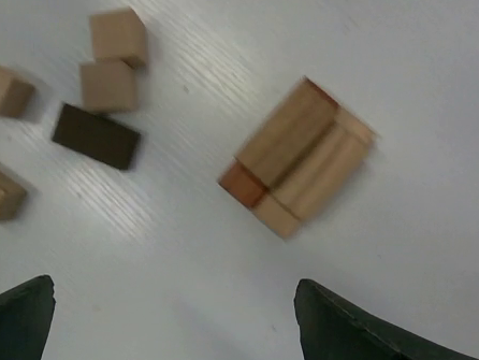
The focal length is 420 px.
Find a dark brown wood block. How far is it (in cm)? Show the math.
Position in the image: (99, 138)
Edges: (58, 121), (134, 152)
Span in pixels = sqrt((134 - 58)^2 + (152 - 121)^2) = 82 px
True span ≈ 6.0 cm
Depth = focal length * true span / span in pixels = 420 * 6.0 / 82 = 30.7 cm
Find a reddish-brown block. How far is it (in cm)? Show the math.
Position in the image: (237, 181)
Edges: (226, 171), (259, 200)
Span in pixels = sqrt((259 - 226)^2 + (200 - 171)^2) = 44 px
True span ≈ 3.0 cm
Depth = focal length * true span / span in pixels = 420 * 3.0 / 44 = 28.6 cm
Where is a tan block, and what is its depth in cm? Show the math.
Position in the image: (109, 82)
Edges: (82, 88), (135, 85)
Span in pixels = sqrt((135 - 82)^2 + (88 - 85)^2) = 53 px
True span ≈ 3.7 cm
Depth = focal length * true span / span in pixels = 420 * 3.7 / 53 = 29.3 cm
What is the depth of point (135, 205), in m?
0.317
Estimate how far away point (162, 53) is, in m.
0.299
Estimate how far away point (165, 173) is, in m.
0.310
